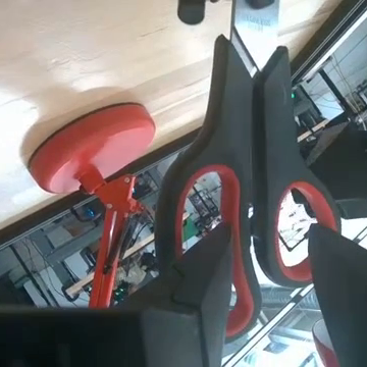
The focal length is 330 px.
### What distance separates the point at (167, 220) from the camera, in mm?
~97 mm

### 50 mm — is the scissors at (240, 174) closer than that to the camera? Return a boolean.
False

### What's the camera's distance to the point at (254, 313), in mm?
~105 mm

